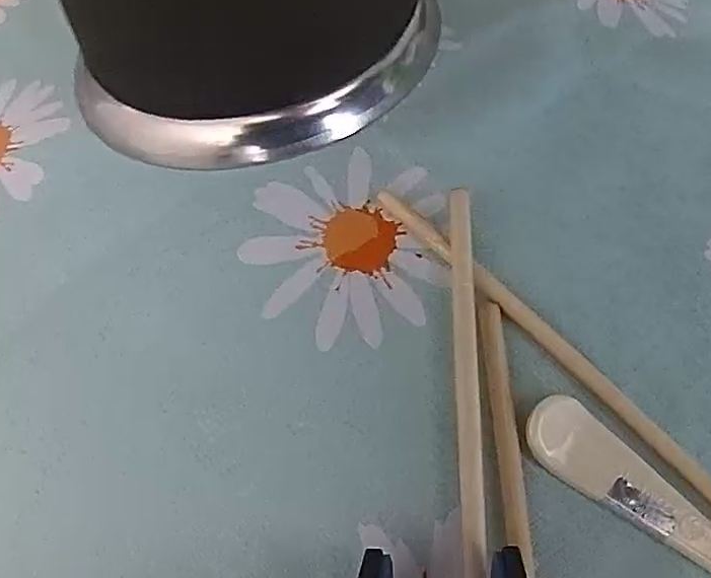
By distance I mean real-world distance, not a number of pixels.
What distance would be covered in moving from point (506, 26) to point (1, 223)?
17.1 cm

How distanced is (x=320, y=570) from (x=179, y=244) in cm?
9.0

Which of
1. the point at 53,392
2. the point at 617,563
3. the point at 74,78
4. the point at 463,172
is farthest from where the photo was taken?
the point at 74,78

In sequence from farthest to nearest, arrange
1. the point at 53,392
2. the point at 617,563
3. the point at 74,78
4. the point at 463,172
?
1. the point at 74,78
2. the point at 463,172
3. the point at 53,392
4. the point at 617,563

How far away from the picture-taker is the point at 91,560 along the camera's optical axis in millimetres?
128

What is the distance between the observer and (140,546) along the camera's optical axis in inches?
5.08

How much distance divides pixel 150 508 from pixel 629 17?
22.0cm

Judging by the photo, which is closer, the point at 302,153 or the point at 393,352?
the point at 393,352

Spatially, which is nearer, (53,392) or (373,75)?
(53,392)

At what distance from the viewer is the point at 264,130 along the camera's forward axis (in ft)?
0.56

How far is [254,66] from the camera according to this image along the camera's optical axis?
5.98 inches

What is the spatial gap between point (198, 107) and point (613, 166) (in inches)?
4.62

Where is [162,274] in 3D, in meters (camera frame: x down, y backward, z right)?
(-0.005, -0.158, -0.050)

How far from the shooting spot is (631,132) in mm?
177

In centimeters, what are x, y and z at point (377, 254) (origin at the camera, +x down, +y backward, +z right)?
(-0.9, -15.9, 0.6)

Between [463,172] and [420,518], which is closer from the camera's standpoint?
[420,518]

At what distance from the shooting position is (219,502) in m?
0.13

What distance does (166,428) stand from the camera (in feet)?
0.46

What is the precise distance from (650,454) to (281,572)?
9.1 cm

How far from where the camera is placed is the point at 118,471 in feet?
0.45

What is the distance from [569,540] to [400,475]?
42mm

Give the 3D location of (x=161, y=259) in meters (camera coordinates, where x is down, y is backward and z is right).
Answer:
(-0.009, -0.160, -0.051)

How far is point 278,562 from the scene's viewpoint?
0.417 feet
